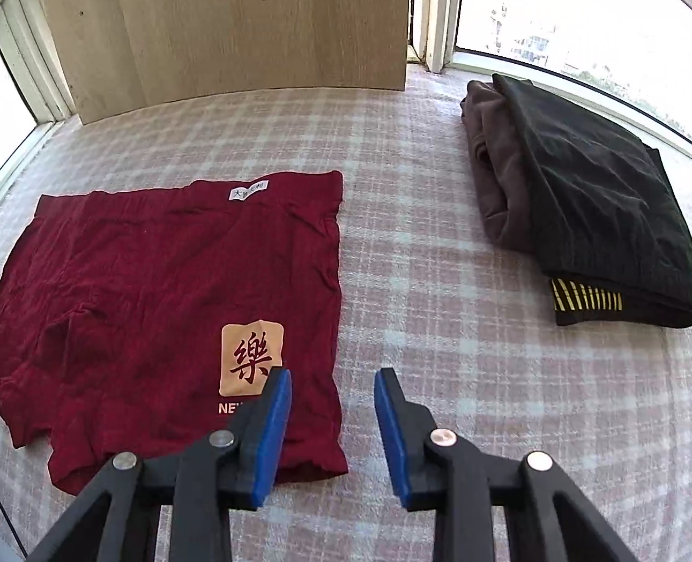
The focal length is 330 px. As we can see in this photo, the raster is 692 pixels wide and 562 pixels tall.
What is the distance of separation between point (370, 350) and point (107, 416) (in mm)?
189

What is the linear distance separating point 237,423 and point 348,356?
4.69 inches

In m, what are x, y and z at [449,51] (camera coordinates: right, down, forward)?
(0.154, -0.336, 0.379)

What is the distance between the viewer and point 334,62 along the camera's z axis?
1.117ft

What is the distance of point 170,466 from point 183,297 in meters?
0.168

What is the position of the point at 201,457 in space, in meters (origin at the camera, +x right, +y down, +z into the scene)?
(-0.034, 0.042, 0.065)

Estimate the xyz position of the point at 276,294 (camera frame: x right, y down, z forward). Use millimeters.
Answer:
(-46, 9, 215)

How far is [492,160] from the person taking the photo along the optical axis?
0.768ft

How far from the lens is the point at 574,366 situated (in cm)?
18.4

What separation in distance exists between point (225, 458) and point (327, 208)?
20.6cm

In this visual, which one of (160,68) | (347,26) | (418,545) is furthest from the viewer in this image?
(160,68)

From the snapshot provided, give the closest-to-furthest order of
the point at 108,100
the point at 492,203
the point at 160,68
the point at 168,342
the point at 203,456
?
the point at 203,456 < the point at 168,342 < the point at 492,203 < the point at 160,68 < the point at 108,100

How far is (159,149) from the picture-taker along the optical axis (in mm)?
322

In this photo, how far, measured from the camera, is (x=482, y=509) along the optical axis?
0.167ft

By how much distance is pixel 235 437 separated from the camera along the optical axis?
0.244 ft

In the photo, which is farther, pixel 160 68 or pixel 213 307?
pixel 160 68

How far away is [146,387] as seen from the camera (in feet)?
0.600

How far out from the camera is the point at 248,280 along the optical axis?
221 millimetres

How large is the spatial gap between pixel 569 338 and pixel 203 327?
0.256 metres

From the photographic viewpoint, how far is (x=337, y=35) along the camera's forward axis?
0.312 metres

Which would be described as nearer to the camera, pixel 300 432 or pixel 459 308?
pixel 300 432

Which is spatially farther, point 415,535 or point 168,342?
point 168,342

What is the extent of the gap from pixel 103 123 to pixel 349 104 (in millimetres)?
411
